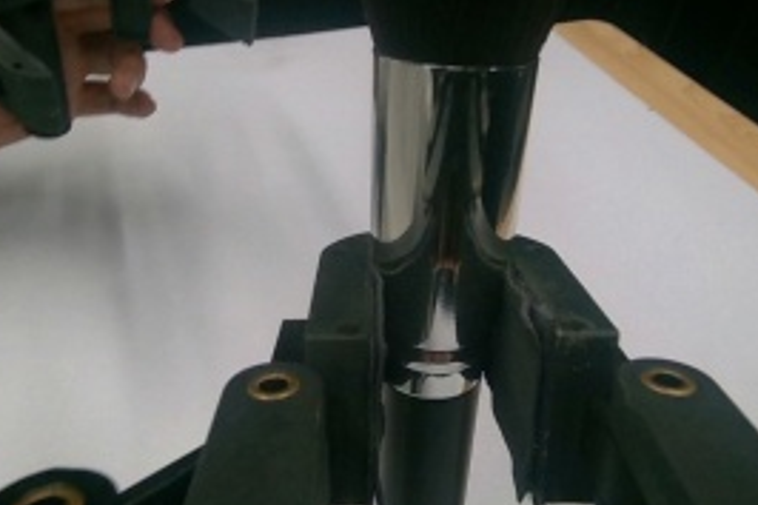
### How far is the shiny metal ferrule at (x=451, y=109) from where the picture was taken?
0.07 m

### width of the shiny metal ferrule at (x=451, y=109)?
0.02 m

